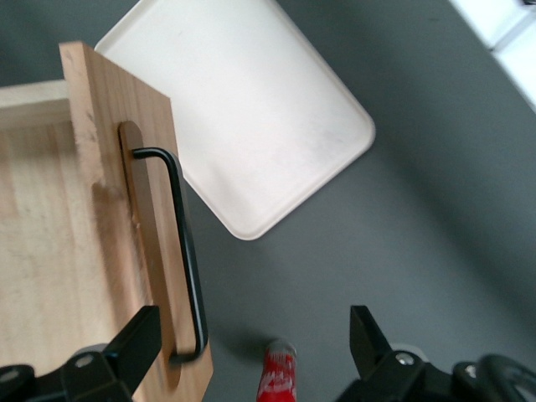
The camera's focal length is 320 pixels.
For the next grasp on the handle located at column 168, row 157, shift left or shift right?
I'd say left.
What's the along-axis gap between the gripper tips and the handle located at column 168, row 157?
It's 52 millimetres.
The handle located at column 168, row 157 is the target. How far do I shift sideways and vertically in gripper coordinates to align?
The gripper should go 54 millimetres to the left and 74 millimetres up.
